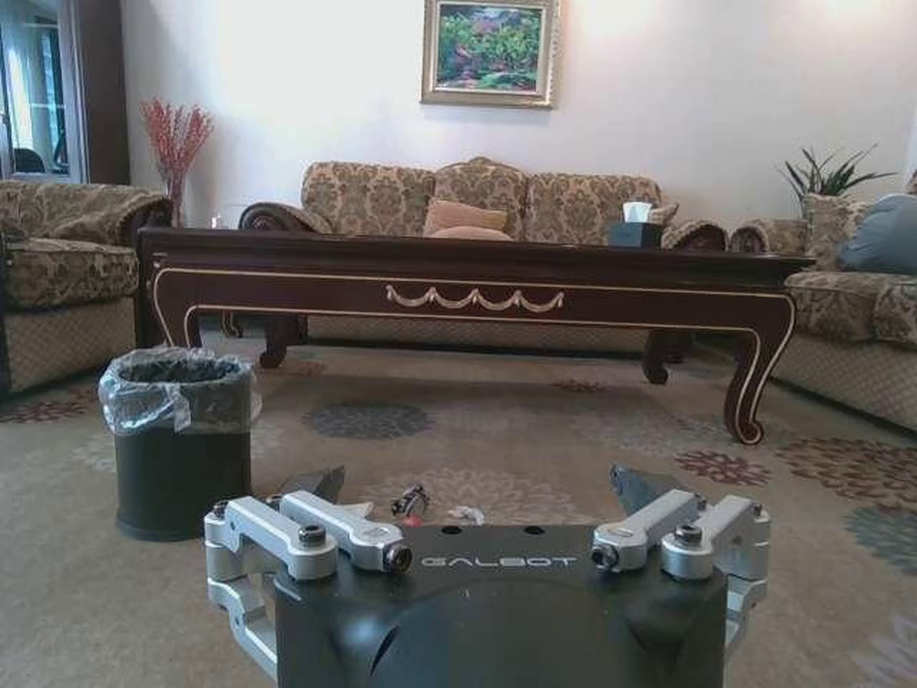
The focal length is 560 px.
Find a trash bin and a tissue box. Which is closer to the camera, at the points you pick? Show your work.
Trash bin: pixel (179, 407), depth ≈ 85.2 cm
Tissue box: pixel (651, 232), depth ≈ 173.2 cm
Depths: 85.2 < 173.2
Answer: trash bin
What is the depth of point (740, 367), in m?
1.501
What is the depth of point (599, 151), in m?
3.396
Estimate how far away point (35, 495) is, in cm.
104.1
